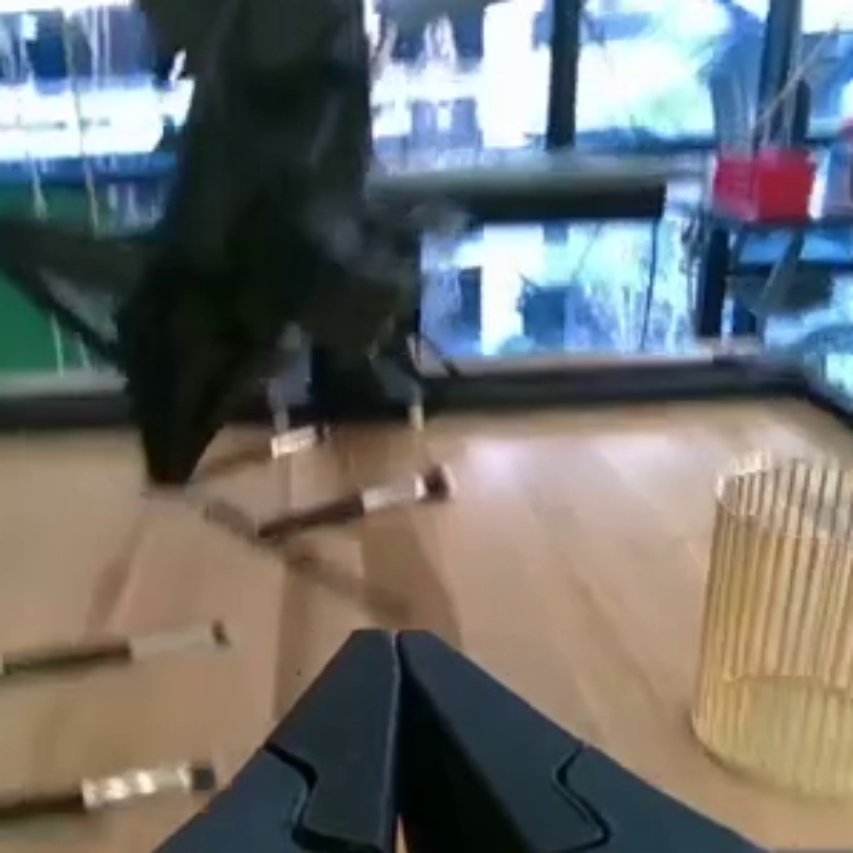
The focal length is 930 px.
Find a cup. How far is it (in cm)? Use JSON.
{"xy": [851, 548], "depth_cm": 30.1}
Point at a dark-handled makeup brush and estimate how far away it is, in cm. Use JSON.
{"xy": [138, 785], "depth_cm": 35.6}
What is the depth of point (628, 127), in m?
3.41
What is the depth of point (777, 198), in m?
2.19
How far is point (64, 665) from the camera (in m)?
0.44
